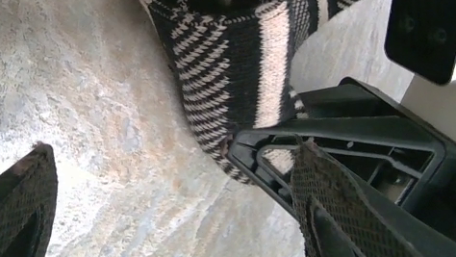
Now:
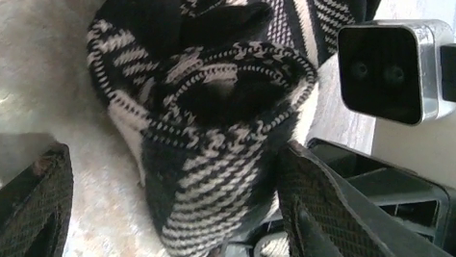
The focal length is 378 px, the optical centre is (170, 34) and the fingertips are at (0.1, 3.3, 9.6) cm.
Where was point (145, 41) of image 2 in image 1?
out of view
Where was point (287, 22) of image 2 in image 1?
out of view
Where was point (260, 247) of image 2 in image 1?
[263, 152]
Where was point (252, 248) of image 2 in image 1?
[256, 151]
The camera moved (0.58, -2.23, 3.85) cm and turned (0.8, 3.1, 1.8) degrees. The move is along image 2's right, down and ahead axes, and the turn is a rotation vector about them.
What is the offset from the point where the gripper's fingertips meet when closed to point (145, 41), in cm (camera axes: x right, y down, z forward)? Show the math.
Same point in image 1: out of view, so can't triangulate
Depth ~ 10.3 cm
Right of the camera = (x - centre x) * depth / focal length = (145 - 170) * 10.3 / 378 = -0.7 cm
Down from the camera = (y - centre y) * depth / focal length = (41 - 34) * 10.3 / 378 = 0.2 cm
From the fingertips = (right, down, depth) - fingertips = (-0.7, 0.2, 10.3) - (0.1, 3.3, 9.6) = (-0.8, -3.1, 0.7) cm
Between the fingers? no
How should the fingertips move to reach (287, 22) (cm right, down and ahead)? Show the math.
Same point in image 1: out of view, so can't triangulate
Depth ~ 15.9 cm
Right of the camera = (x - centre x) * depth / focal length = (287 - 170) * 15.9 / 378 = 4.9 cm
Down from the camera = (y - centre y) * depth / focal length = (22 - 34) * 15.9 / 378 = -0.5 cm
From the fingertips = (right, down, depth) - fingertips = (4.9, -0.5, 15.9) - (0.1, 3.3, 9.6) = (4.8, -3.8, 6.3) cm
Between the fingers? no
